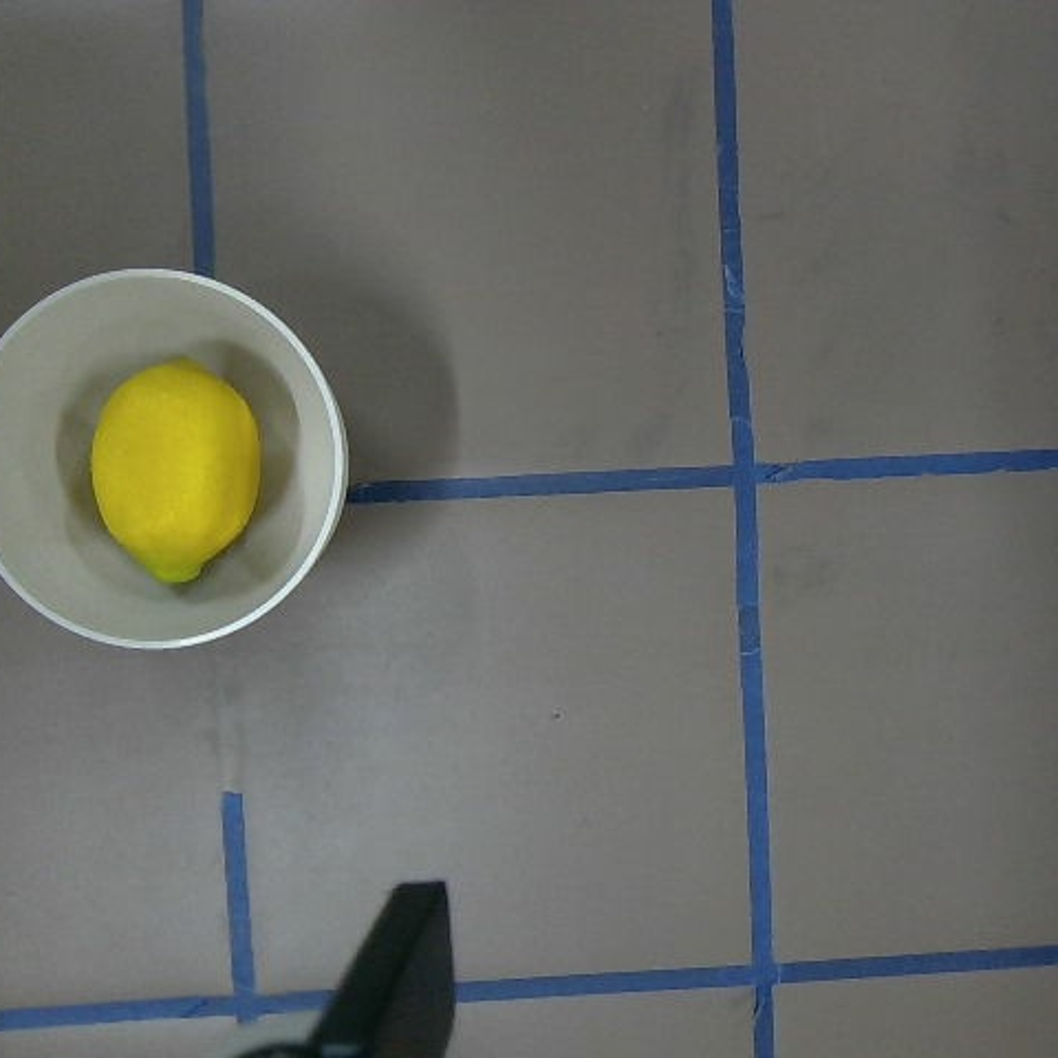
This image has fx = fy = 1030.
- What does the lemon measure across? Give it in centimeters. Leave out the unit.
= 7.8
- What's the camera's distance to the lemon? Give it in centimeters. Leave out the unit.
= 41.6
